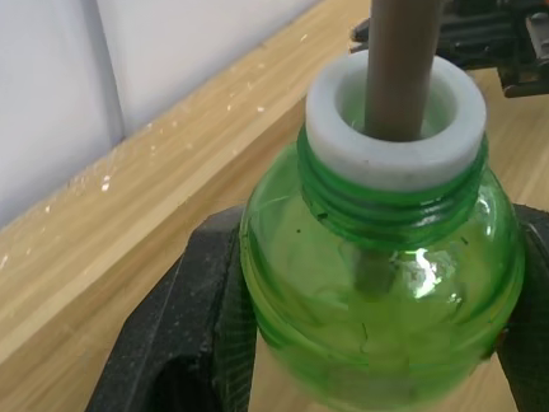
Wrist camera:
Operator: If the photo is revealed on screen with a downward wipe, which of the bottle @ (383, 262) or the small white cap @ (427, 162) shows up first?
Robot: the small white cap
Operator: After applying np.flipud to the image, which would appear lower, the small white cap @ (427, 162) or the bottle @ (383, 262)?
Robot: the small white cap
